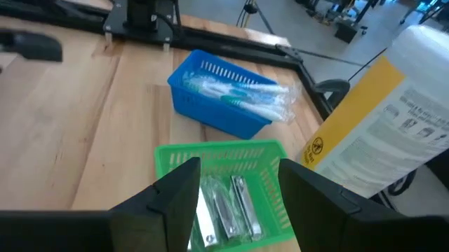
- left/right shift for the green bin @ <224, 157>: Left 0.8 cm.
